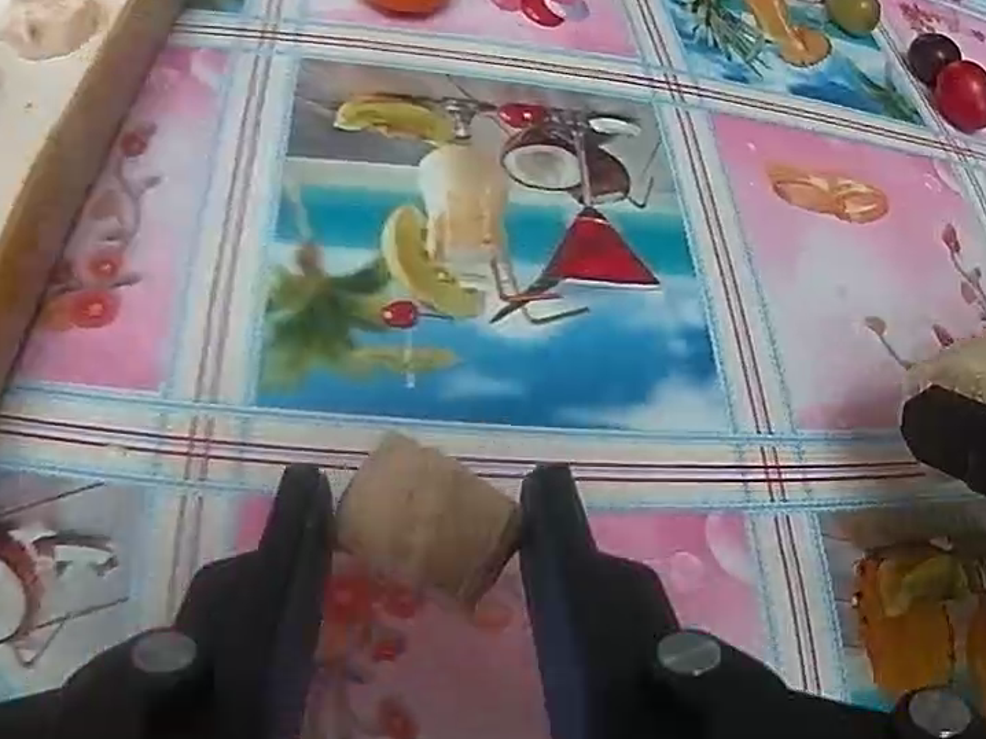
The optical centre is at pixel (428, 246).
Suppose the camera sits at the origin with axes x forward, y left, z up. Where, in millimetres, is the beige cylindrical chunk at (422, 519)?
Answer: [107, 0, -32]
